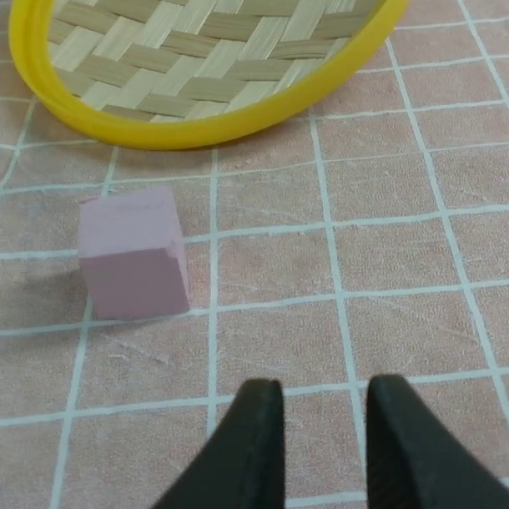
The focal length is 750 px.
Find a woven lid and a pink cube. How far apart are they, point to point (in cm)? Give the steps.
Woven lid: pixel (205, 10), depth: about 41.9 cm
Pink cube: pixel (131, 246), depth: about 26.2 cm
Gap in the image plane: about 12.9 cm
Depth gap = 41.9 - 26.2 = 15.7 cm
Total distance = sqrt(gap in the image plane^2 + depth gap^2) = sqrt(12.9^2 + 15.7^2) = 20.3 cm
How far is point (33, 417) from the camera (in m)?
0.256
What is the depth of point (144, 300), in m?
0.277
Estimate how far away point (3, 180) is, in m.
0.351
